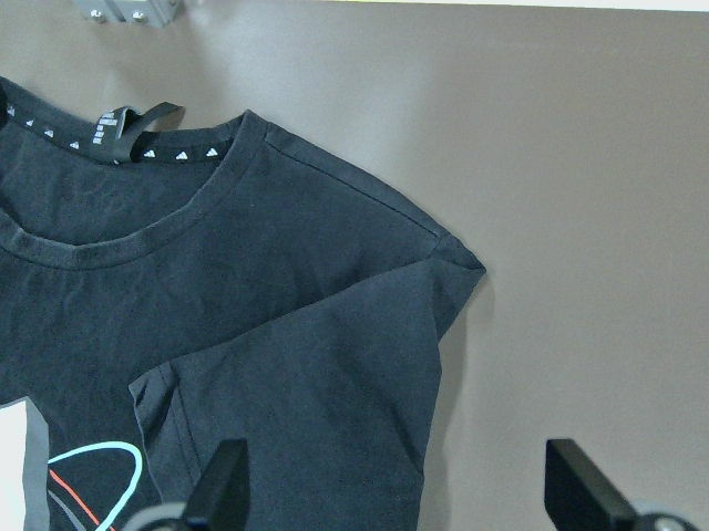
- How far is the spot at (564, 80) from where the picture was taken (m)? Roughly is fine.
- The spot at (564, 80) sits about 0.31 m away.
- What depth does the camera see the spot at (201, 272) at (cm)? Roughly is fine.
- The depth is 29 cm.
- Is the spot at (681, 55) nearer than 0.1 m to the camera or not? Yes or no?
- No.
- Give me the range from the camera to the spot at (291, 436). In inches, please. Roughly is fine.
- I'd say 10 in.
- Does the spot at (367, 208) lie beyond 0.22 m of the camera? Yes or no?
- Yes.
